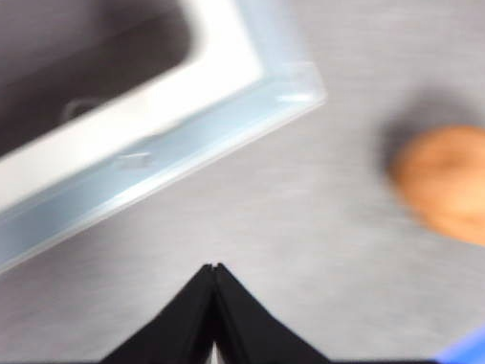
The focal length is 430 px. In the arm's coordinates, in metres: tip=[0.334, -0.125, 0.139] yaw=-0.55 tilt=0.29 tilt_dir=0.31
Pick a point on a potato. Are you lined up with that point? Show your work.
Potato: at (458, 195)
Spot straight below the gripper: (171, 209)
Offset right in the image: about 0.157 m
Offset up in the image: about 0.008 m
Image right, in the arm's axes = (cos(yaw), sin(yaw)) = (cos(-0.55), sin(-0.55)) = (0.853, -0.523)
Image up, in the arm's axes = (-sin(yaw), cos(yaw)) = (0.523, 0.853)
Move = offset right * image right + offset up * image up = 0.157 * (0.853, -0.523) + 0.008 * (0.523, 0.853) = (0.138, -0.075) m
New position = tip + move = (0.334, -0.125) + (0.138, -0.075) = (0.472, -0.200) m
Length of the move = sqrt(0.138^2 + (-0.075)^2) = 0.157 m
Lined up (within 0.02 m)? 0.157 >= 0.02, so no
